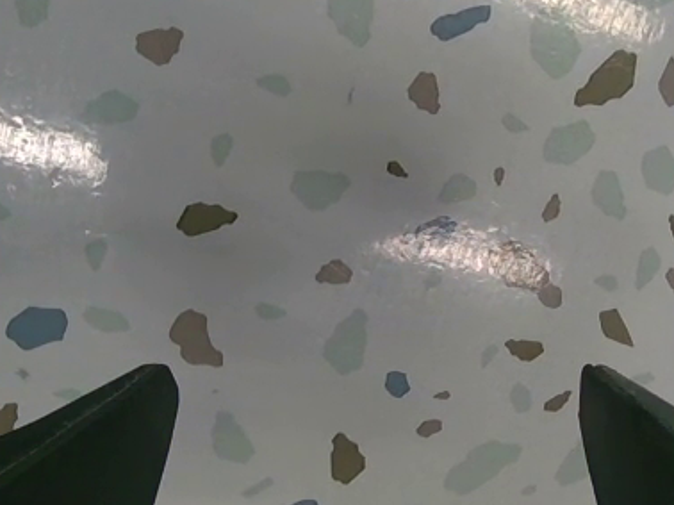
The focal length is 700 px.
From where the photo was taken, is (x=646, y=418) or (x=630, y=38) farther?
(x=630, y=38)

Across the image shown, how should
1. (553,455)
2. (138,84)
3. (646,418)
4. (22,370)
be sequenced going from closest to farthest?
(646,418), (138,84), (22,370), (553,455)

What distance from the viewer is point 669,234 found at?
8.11 inches

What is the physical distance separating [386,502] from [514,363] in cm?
6.4

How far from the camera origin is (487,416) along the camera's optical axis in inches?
8.75

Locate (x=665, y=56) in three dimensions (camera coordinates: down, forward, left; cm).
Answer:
(-5.5, 18.6, -9.2)

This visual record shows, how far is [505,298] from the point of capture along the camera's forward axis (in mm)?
207

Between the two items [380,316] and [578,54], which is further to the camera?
[380,316]

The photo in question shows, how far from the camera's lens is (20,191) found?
18.0 centimetres

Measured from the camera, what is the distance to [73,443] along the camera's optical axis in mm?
107

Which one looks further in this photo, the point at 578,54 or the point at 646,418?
the point at 578,54

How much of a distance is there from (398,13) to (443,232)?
6.1 cm

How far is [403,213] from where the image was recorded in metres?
0.194

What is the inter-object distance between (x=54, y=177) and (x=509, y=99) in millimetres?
118

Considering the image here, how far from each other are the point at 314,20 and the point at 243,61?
20 mm

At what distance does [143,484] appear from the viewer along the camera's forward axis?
5.28 inches

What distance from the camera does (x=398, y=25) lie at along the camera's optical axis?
175 mm

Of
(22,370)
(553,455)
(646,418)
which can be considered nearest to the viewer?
(646,418)

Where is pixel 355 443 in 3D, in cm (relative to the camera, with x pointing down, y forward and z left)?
(6.0, 22.0, -0.6)

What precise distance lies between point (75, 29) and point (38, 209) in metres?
0.045

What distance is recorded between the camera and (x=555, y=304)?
21.0cm

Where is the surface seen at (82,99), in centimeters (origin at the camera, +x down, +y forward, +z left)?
(-3.7, 17.4, 6.0)

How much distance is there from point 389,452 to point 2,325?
118 millimetres
